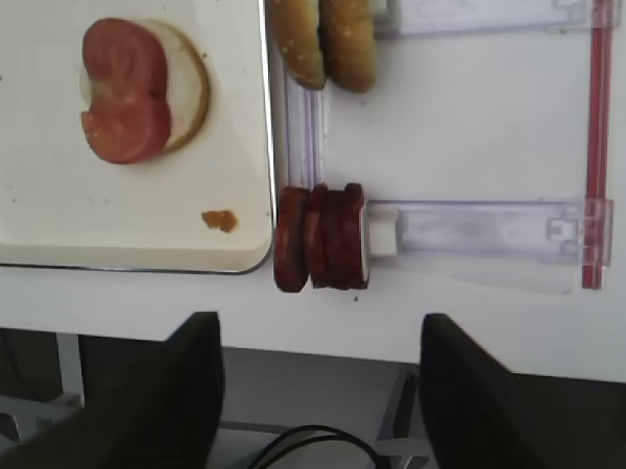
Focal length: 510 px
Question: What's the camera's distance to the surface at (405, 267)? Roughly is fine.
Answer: Its depth is about 0.32 m.

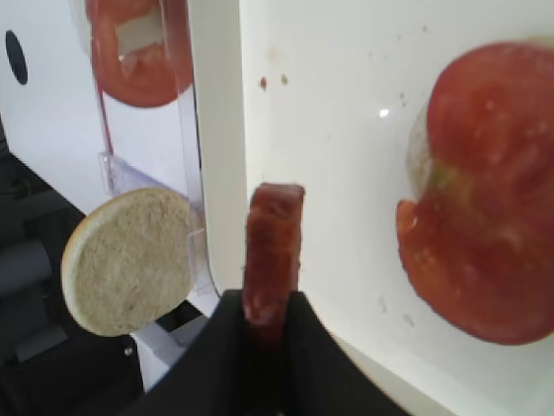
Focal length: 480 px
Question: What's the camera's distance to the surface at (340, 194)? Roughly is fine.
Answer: Its depth is about 0.22 m.

